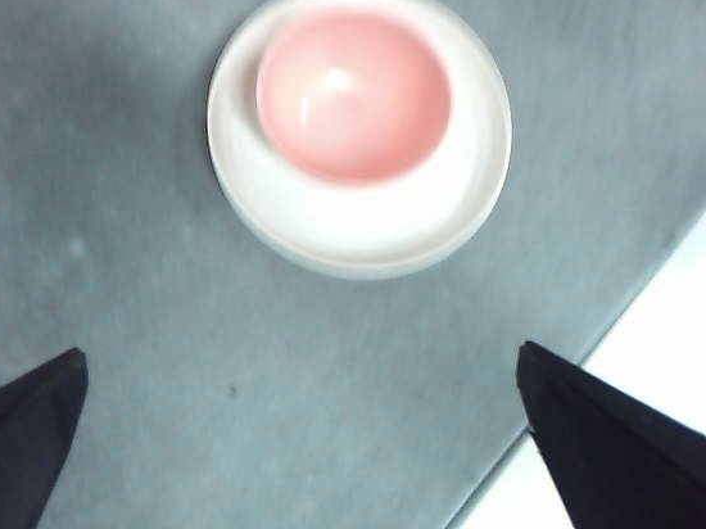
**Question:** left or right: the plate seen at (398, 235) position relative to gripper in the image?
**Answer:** right

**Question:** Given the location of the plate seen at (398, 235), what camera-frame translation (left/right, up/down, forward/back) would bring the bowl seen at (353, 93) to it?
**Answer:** 29 mm to the right, then 99 mm down, then 17 mm back

